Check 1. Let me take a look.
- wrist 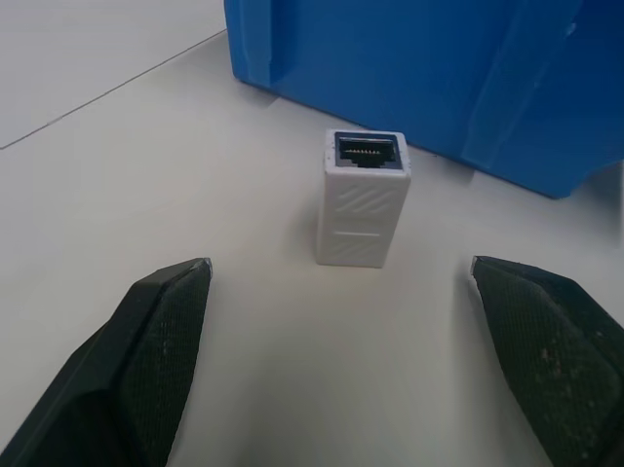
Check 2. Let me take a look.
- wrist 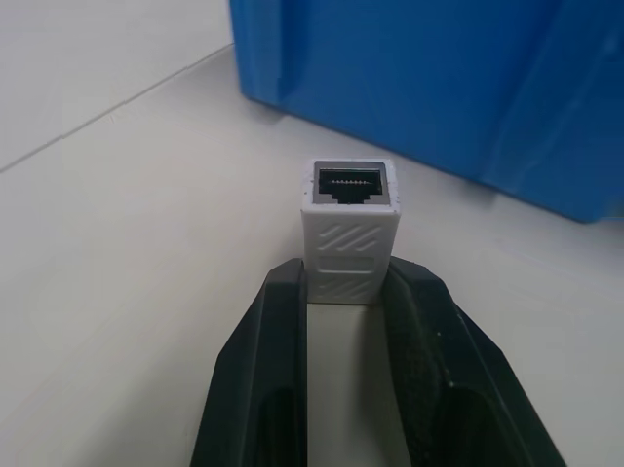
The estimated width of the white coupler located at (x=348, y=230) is 1.9 centimetres.
